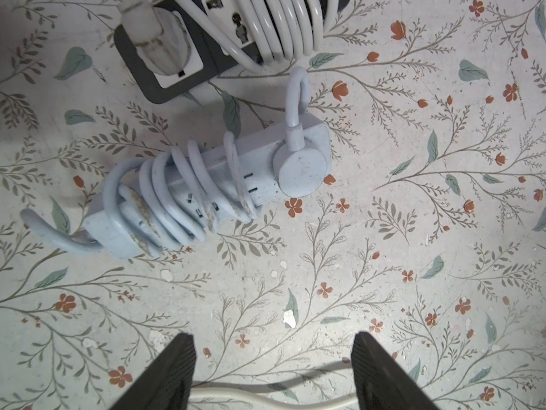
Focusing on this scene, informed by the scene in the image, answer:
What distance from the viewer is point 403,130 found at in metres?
0.215

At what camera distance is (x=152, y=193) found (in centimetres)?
15.4

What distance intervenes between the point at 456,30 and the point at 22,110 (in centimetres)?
36.2

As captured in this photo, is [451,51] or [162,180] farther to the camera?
[451,51]

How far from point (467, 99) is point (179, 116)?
0.251 meters

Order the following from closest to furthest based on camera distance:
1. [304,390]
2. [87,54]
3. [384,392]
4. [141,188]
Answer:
[384,392] < [141,188] < [87,54] < [304,390]

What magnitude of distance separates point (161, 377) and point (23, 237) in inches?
8.60

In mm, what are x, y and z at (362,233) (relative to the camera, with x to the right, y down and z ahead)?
(80, 24, 220)

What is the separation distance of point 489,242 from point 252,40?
0.866ft

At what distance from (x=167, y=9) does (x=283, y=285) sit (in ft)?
0.673

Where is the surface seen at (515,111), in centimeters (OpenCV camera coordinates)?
(22.2, -8.0, 22.1)

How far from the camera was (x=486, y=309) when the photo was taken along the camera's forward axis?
0.233 meters

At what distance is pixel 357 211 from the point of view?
0.218m

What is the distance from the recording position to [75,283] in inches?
8.19

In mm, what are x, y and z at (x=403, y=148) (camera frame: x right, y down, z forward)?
(116, -47, 217)

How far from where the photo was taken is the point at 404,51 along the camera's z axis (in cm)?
21.0

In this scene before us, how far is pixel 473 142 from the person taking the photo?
220 mm

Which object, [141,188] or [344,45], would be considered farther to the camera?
[344,45]

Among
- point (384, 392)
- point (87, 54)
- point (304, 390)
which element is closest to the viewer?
point (384, 392)

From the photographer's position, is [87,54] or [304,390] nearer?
[87,54]

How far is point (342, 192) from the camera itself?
21.6 centimetres

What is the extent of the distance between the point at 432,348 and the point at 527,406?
122 millimetres

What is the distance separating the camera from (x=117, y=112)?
200 mm
